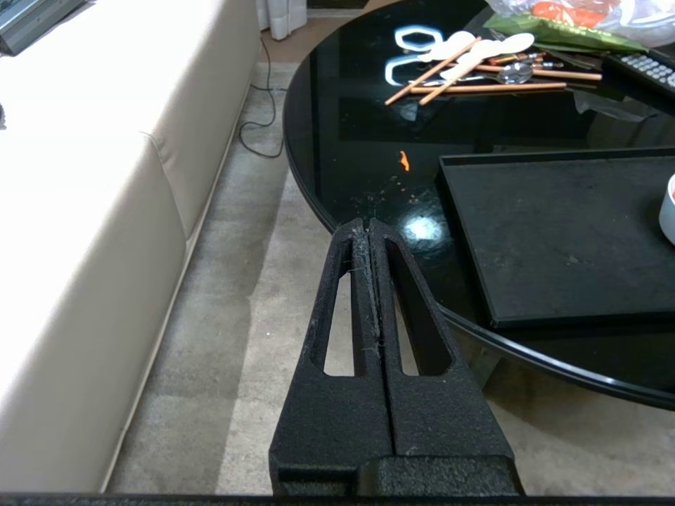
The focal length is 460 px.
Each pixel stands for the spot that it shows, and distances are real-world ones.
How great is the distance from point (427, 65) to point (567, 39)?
24.2 centimetres

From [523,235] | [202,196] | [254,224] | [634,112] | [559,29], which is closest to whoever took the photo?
[523,235]

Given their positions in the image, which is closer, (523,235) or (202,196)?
(523,235)

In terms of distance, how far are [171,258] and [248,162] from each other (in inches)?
23.06

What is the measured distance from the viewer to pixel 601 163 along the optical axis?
0.594 meters

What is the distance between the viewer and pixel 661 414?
0.825m

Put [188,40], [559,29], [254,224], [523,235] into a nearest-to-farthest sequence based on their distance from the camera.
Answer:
[523,235], [559,29], [188,40], [254,224]

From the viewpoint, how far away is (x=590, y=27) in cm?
77.3

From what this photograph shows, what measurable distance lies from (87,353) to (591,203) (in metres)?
0.648

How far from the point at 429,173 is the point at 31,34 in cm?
85.2

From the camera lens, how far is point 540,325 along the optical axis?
43.4cm

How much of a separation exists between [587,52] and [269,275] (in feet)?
2.501

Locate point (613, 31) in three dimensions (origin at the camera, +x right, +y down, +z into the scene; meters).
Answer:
(0.453, -0.364, 0.754)

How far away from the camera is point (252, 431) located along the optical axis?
32.37 inches

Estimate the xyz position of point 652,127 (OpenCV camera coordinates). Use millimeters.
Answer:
(453, -180, 659)

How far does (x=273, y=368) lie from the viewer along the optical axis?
90.7 cm

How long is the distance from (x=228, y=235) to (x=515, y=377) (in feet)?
2.421

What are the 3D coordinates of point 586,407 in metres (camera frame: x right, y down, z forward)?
(0.458, 0.287, 0.837)

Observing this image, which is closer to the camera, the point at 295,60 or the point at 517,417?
the point at 517,417

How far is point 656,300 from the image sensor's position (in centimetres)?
45.1

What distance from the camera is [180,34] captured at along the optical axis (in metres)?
0.895

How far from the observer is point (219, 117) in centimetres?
103.9

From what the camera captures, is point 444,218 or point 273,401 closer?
point 444,218
